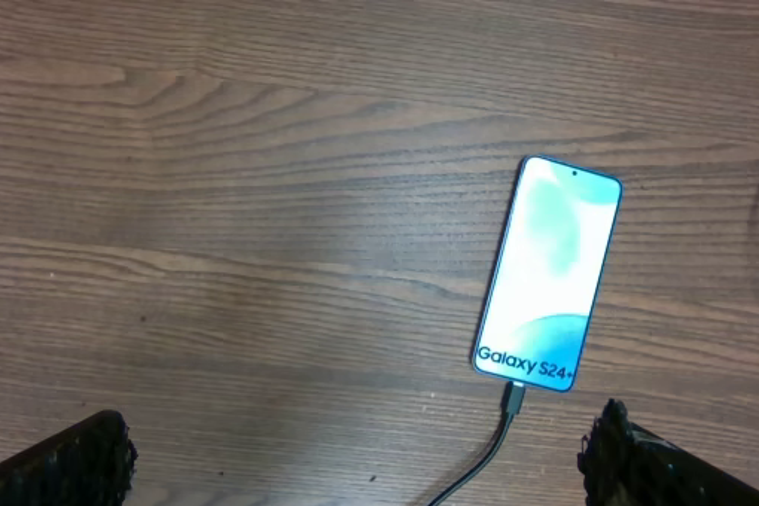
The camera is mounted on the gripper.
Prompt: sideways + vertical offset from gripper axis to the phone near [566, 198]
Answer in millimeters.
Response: 140 mm to the right; 33 mm down

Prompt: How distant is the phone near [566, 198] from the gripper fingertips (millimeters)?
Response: 295 mm

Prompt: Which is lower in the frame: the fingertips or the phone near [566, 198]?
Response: the fingertips

